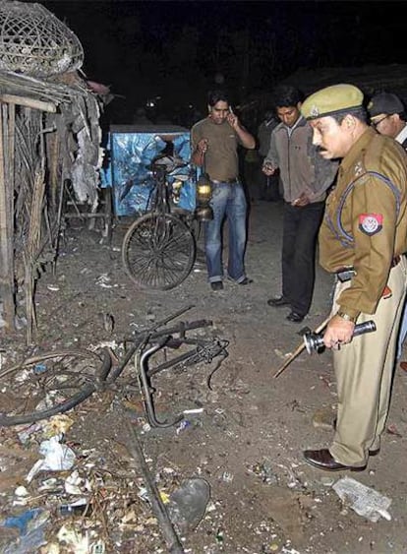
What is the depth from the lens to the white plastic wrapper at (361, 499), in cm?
295.5
